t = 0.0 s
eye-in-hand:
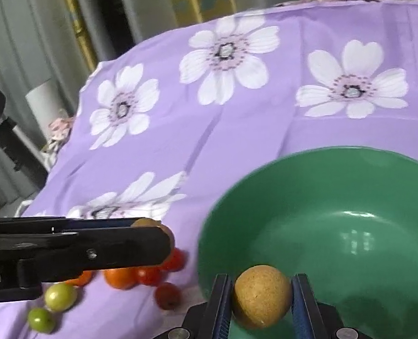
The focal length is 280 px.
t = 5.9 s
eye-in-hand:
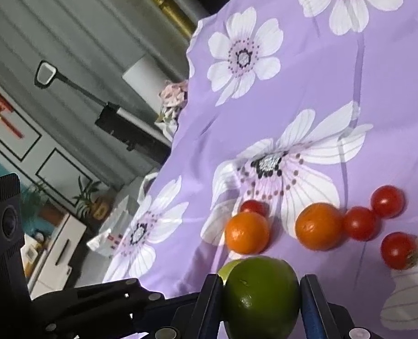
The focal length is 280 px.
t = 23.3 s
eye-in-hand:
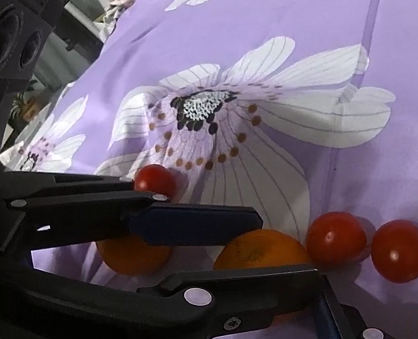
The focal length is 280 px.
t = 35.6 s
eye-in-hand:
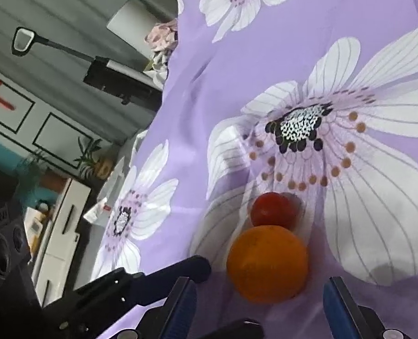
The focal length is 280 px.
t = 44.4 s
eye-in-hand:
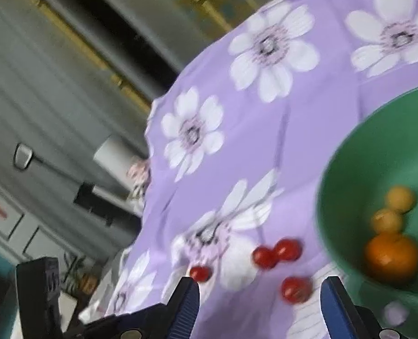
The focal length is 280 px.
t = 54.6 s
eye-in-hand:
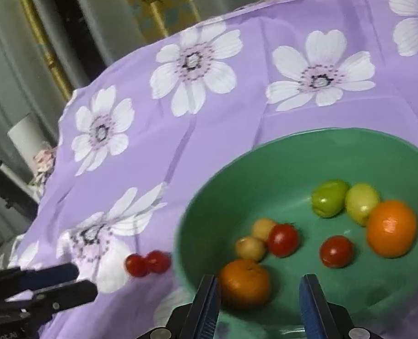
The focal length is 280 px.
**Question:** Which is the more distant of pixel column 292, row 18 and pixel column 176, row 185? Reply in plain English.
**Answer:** Of pixel column 292, row 18 and pixel column 176, row 185, the camera is farther from pixel column 292, row 18.

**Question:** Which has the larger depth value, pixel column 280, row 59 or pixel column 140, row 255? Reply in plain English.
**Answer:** Of pixel column 280, row 59 and pixel column 140, row 255, the more distant from the viewpoint is pixel column 280, row 59.

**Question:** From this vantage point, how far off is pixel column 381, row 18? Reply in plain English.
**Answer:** Pixel column 381, row 18 sits 46.8 cm from the camera.

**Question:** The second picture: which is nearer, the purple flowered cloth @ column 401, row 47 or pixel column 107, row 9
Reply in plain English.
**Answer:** When the purple flowered cloth @ column 401, row 47 and pixel column 107, row 9 are compared by distance to the camera, the closer is the purple flowered cloth @ column 401, row 47.

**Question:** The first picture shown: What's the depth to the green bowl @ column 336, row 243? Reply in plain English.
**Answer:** The distance from the camera to the green bowl @ column 336, row 243 is 24.7 cm.

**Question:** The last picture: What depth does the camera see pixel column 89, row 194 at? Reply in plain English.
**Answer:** The camera sees pixel column 89, row 194 at a depth of 60.1 cm.

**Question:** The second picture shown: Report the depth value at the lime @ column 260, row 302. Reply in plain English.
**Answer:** The lime @ column 260, row 302 appears at a camera distance of 9.7 cm.

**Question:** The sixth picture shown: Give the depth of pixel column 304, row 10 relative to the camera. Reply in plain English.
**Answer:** From the look of it, pixel column 304, row 10 is 52.7 cm from the camera.

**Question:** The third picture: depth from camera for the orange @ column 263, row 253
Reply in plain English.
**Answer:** Looking through the camera, the orange @ column 263, row 253 is about 10.7 cm away.

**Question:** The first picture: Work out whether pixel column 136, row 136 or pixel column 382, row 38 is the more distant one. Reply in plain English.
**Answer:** Of pixel column 136, row 136 and pixel column 382, row 38, the one with the larger depth is pixel column 136, row 136.

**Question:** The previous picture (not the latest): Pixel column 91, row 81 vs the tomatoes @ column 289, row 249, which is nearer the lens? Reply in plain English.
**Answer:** Of pixel column 91, row 81 and the tomatoes @ column 289, row 249, nearest the camera position is the tomatoes @ column 289, row 249.

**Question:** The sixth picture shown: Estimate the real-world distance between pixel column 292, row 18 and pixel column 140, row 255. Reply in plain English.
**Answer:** The straight-line distance between pixel column 292, row 18 and pixel column 140, row 255 is 56.7 cm.

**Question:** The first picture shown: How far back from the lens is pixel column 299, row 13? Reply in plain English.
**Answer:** From the look of it, pixel column 299, row 13 is 55.1 cm from the camera.

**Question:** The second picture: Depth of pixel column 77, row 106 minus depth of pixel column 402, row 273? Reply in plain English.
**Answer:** Measured from the camera, pixel column 77, row 106 sits behind pixel column 402, row 273 by 180.6 cm.

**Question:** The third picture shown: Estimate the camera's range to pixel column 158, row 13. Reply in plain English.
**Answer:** Pixel column 158, row 13 lies at roughly 49.3 cm from the camera.

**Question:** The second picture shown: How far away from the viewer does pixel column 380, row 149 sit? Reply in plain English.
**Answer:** The distance between the camera and pixel column 380, row 149 comes out to 22.8 cm.

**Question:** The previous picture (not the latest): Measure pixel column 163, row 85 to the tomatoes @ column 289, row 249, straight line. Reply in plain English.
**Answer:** A string stretched from pixel column 163, row 85 to the tomatoes @ column 289, row 249 would measure 117.5 cm.

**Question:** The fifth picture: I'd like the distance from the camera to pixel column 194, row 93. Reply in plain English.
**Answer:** In camera coordinates, pixel column 194, row 93 has a depth of 77.8 cm.

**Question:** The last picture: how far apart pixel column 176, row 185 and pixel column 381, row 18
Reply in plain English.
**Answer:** The Euclidean distance from pixel column 176, row 185 to pixel column 381, row 18 measures 55.1 cm.

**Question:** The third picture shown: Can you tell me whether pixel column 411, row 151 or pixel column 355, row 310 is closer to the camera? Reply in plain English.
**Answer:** Of pixel column 411, row 151 and pixel column 355, row 310, the shallower in depth is pixel column 355, row 310.

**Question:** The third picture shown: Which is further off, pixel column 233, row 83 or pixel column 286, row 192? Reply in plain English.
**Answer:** Comparing how far pixel column 233, row 83 and pixel column 286, row 192 are from the camera, the farther is pixel column 233, row 83.

